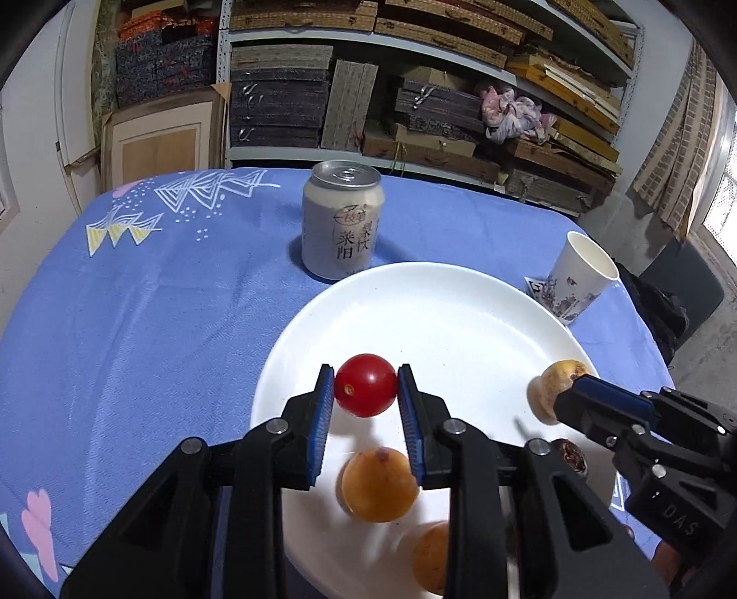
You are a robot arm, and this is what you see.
Could you figure out which of the beige drink can @ <341, 219> and the red cherry tomato @ <366, 385> is farther away? Use a full sentence. Answer: Between the beige drink can @ <341, 219> and the red cherry tomato @ <366, 385>, the more distant from the lens is the beige drink can.
Before I do anything, I need to know how wide the beige drink can @ <341, 219> is. Round it. Use a full sentence. Answer: Edge to edge, the beige drink can @ <341, 219> spans 6 cm.
Estimate the camera's range to the blue patterned tablecloth @ <138, 300>. Round it. Use a full sentence. Answer: The blue patterned tablecloth @ <138, 300> sits 19 cm from the camera.
Range to the white plate @ <452, 318>? Round it. Use a full sentence. Answer: From the lens, the white plate @ <452, 318> is about 22 cm away.
